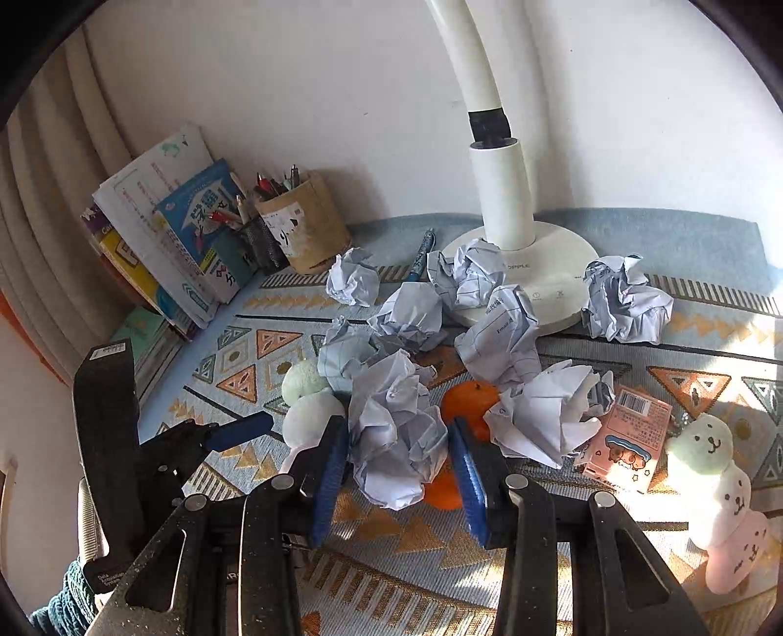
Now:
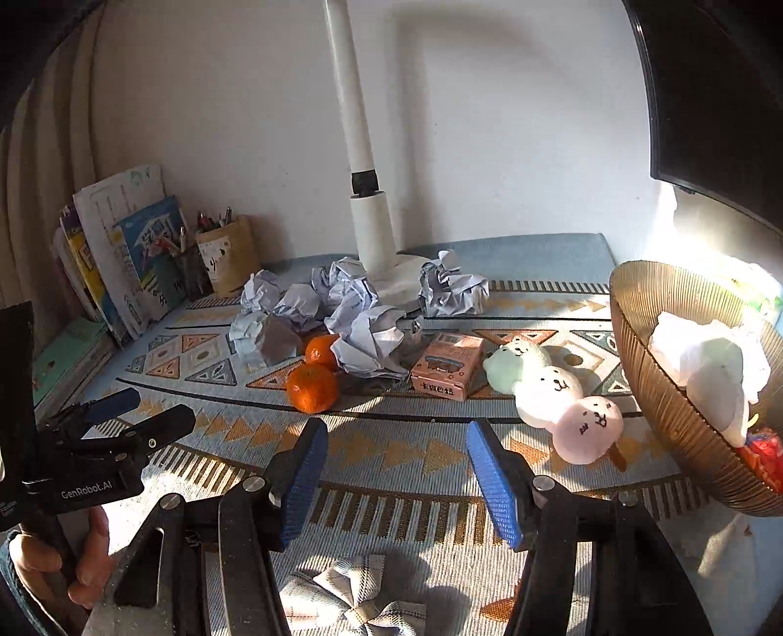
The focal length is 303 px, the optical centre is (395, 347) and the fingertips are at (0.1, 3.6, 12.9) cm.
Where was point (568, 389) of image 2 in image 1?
[743, 508]
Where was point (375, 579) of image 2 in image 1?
out of view
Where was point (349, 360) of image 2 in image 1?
[513, 443]
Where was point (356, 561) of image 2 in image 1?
out of view
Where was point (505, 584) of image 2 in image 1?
out of view
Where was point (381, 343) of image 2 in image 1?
[569, 434]
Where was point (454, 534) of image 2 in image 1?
out of view
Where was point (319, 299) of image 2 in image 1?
[442, 302]
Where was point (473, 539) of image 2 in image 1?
out of view
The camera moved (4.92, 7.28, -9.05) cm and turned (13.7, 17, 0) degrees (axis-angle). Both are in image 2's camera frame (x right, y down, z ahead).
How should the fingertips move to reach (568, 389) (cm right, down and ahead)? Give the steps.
In image 1: (743, 508)
Lens distortion: too large to triangulate
Estimated depth ~ 17.0 cm
Right of the camera ~ 11.2 cm
Down from the camera ~ 2.7 cm
Offset = (right, down, depth) - fingertips = (11.2, 2.7, 17.0) - (0.1, 3.6, 12.9) = (11.1, -0.9, 4.1) cm
Between the fingers? no
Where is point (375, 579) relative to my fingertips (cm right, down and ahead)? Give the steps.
In image 1: out of view, so can't triangulate
Estimated depth ~ 11.3 cm
Right of the camera ~ -0.9 cm
Down from the camera ~ 11.1 cm
Offset = (right, down, depth) - fingertips = (-0.9, 11.1, 11.3) - (0.1, 3.6, 12.9) = (-1.0, 7.5, -1.6) cm
Between the fingers? no
